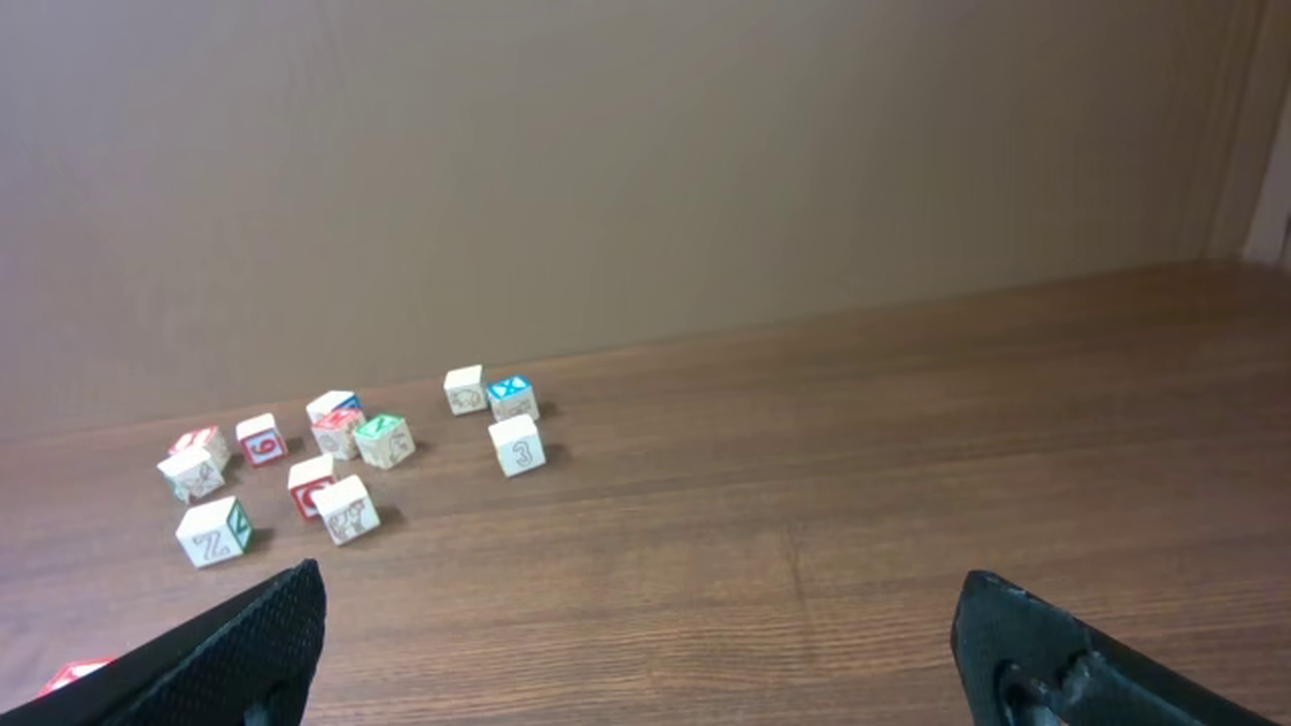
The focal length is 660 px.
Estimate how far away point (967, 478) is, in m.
0.391
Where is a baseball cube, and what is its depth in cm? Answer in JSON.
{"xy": [212, 533], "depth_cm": 42.3}
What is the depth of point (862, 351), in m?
0.558
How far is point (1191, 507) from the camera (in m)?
0.343
